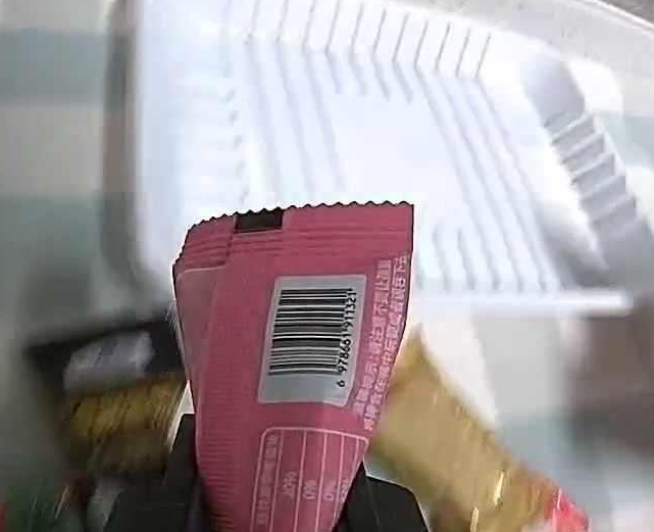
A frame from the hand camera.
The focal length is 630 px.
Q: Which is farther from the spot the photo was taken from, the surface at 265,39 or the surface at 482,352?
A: the surface at 265,39
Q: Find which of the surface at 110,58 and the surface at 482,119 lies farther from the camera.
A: the surface at 482,119
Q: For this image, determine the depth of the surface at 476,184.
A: 374 millimetres
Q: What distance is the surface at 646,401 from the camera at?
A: 335 millimetres
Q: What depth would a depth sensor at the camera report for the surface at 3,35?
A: 298 millimetres
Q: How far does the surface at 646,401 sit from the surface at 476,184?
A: 168 millimetres
